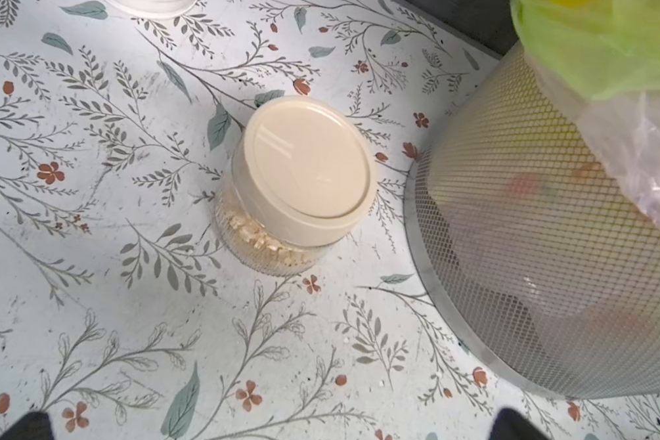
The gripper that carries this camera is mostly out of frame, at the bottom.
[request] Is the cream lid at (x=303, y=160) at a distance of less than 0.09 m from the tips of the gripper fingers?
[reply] no
